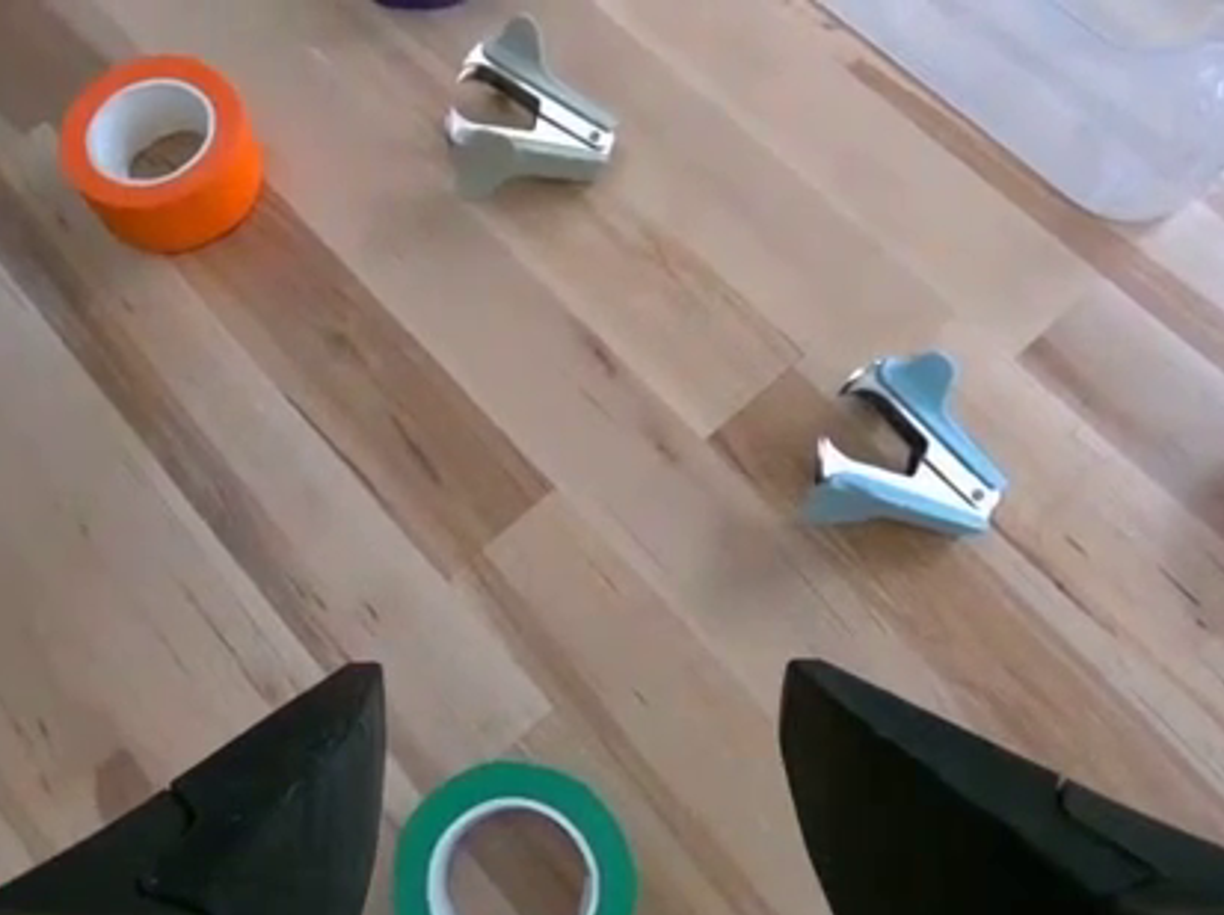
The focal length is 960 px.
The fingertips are 16.6 cm off the table.
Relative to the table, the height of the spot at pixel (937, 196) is 0.0 cm.
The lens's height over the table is 27.7 cm.
